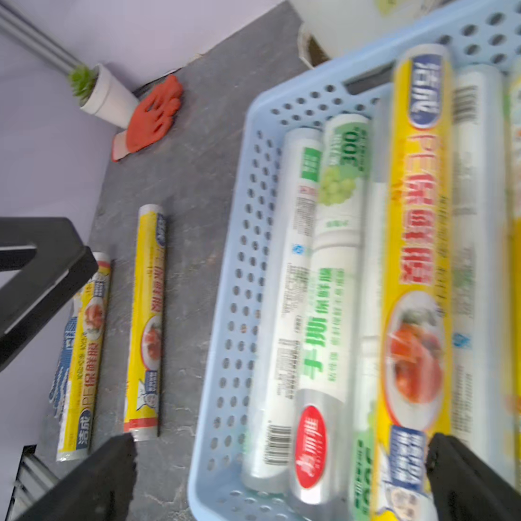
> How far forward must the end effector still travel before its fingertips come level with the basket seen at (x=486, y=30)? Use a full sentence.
Only counting the approach direction, the basket seen at (x=486, y=30) is forward of the fingertip plane by 0.194 meters.
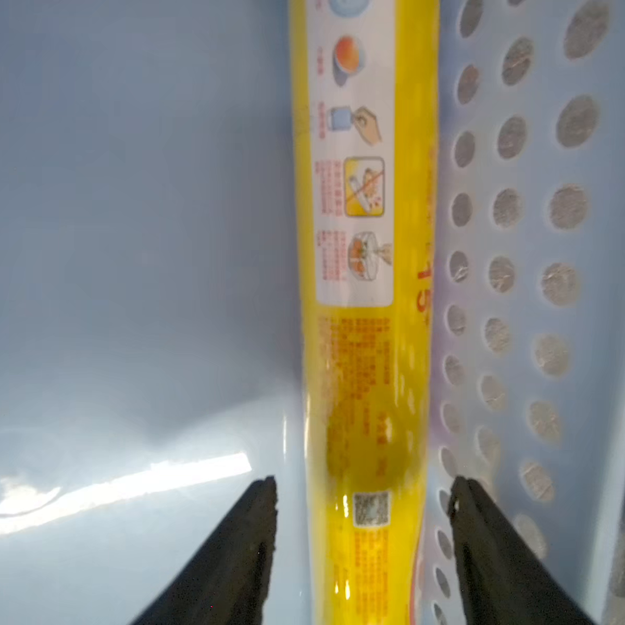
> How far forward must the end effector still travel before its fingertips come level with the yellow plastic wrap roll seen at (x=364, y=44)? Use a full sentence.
Only counting the approach direction, the yellow plastic wrap roll seen at (x=364, y=44) is forward of the fingertip plane by 0.027 meters.
